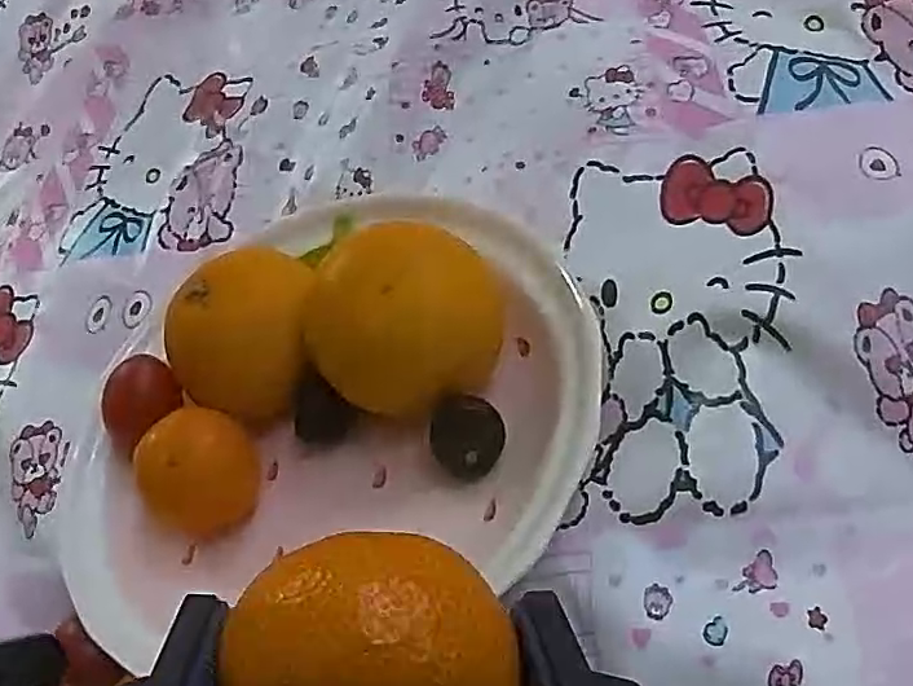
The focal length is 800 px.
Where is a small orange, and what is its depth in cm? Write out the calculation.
Position in the image: (370, 652)
Opposite edges: (219, 673), (517, 673)
Apparent span = 517 − 219 = 298 px
Actual span ≈ 4.0 cm
Depth = focal length × actual span / apparent span = 800 × 4.0 / 298 = 10.7 cm
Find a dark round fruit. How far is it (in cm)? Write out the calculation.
Position in the image: (463, 425)
Opposite edges: (467, 395), (467, 480)
Apparent span = 480 − 395 = 85 px
Actual span ≈ 2.6 cm
Depth = focal length × actual span / apparent span = 800 × 2.6 / 85 = 24.5 cm
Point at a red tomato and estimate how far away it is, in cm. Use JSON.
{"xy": [140, 390], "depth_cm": 28.2}
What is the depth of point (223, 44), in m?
0.424
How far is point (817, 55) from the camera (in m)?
0.247
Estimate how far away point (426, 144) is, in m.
0.324
